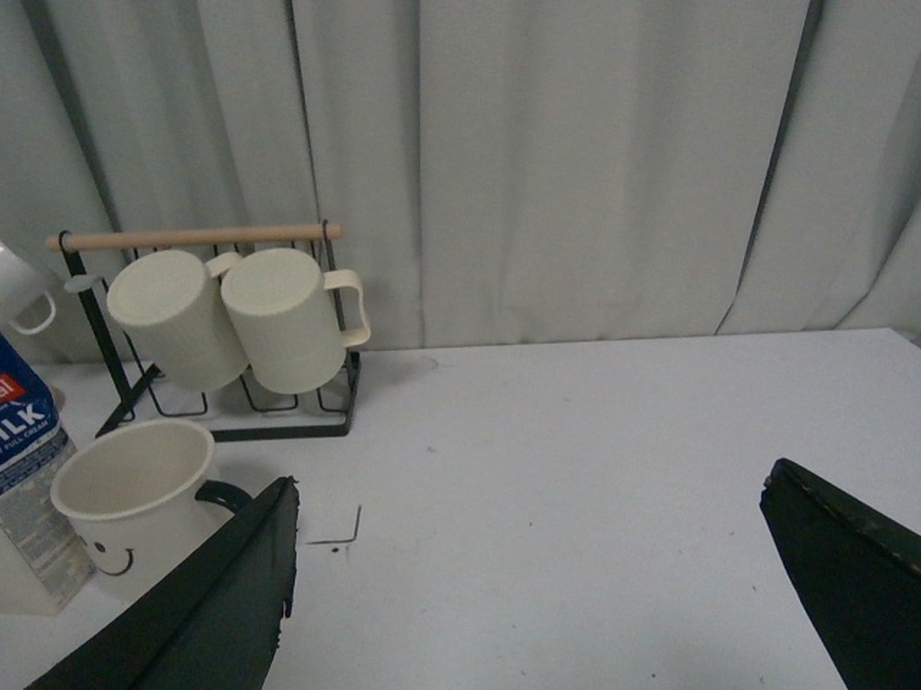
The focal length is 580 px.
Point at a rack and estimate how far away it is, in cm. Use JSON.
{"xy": [314, 237], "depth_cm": 48.2}
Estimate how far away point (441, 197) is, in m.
0.532
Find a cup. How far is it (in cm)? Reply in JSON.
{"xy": [133, 489], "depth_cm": 40.5}
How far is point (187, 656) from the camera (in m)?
0.066
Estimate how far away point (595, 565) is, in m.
0.397
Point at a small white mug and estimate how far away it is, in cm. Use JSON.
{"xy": [164, 298], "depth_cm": 41.9}
